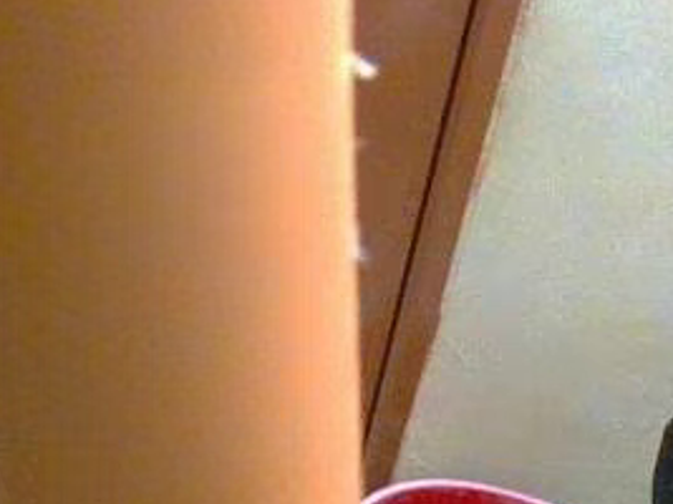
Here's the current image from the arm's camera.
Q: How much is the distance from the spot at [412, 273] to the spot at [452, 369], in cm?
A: about 11.5 centimetres
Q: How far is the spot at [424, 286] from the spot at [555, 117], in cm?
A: about 19.2 centimetres
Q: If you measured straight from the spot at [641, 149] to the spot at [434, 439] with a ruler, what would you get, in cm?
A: about 34.7 centimetres
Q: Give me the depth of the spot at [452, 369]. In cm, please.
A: about 102.0 centimetres
